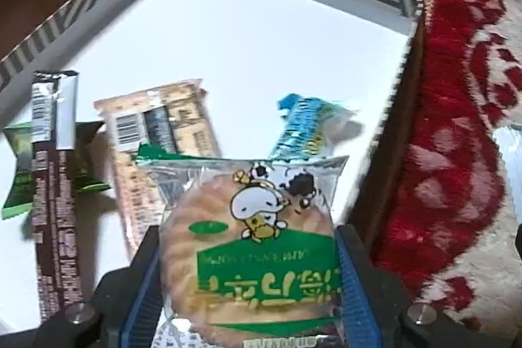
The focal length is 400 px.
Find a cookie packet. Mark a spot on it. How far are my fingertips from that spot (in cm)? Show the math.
Where the fingertips would meet: pixel (248, 237), depth ≈ 13.1 cm
Cookie packet: pixel (248, 255), depth ≈ 9.9 cm
Forward = object depth - fingertip depth = 9.9 - 13.1 = -3.2 cm
Right of the fingertips ≈ 0.0 cm
Down from the fingertips ≈ -0.4 cm
Distance = sqrt(forward^2 + right^2 + down^2) = sqrt((-3.2)^2 + 0.0^2 + (-0.4)^2) = 3.2 cm
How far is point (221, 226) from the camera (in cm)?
10.1
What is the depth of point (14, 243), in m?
0.19
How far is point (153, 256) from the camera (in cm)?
9.8
